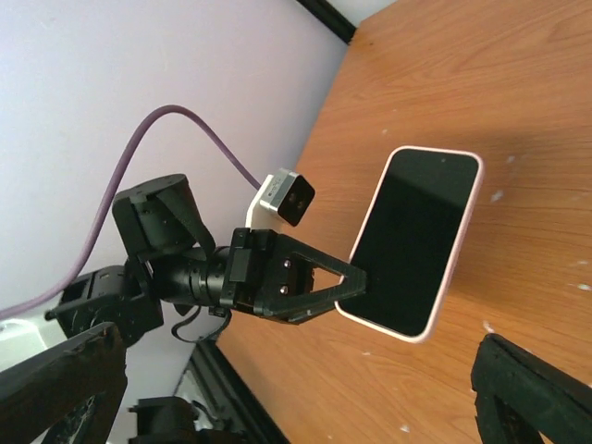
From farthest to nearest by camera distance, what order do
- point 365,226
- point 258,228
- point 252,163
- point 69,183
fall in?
point 252,163, point 69,183, point 258,228, point 365,226

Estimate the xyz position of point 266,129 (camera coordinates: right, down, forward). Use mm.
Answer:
(-60, -187, 752)

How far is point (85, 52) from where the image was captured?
58.8cm

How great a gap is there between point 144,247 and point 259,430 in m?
0.295

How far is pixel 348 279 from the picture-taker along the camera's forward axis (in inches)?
10.90

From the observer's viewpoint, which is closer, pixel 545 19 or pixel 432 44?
pixel 545 19

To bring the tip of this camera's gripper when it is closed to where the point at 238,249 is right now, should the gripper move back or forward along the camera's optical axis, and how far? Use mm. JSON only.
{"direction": "forward", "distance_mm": 191}

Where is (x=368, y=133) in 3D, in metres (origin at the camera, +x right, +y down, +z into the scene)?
(0.110, -0.131, 0.548)

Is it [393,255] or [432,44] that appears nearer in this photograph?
[393,255]

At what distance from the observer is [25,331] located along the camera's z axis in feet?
0.950

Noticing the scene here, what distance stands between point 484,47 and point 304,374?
0.448m

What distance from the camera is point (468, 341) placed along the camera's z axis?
0.981ft

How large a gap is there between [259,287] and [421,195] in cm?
14.6

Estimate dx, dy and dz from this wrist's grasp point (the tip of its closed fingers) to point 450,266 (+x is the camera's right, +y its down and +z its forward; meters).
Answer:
(0.106, 0.000, 0.155)

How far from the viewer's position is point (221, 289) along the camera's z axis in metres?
0.307

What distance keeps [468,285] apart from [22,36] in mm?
700

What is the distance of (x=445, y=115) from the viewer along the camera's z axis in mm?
432

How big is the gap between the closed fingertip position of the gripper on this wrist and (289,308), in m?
0.184

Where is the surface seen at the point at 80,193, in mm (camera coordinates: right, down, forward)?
(-363, -44, 605)

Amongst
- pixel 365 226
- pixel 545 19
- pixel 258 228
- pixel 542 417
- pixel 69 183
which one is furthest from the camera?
pixel 69 183

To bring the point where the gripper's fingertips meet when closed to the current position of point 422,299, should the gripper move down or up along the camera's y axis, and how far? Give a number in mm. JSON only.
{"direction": "down", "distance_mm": 23}

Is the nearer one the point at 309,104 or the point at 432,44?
the point at 432,44

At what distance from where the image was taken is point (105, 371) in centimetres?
8.7

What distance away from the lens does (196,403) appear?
1.995 ft

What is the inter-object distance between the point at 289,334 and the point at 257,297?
0.779 feet

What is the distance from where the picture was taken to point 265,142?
0.752 meters

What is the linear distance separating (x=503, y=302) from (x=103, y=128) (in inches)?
24.88
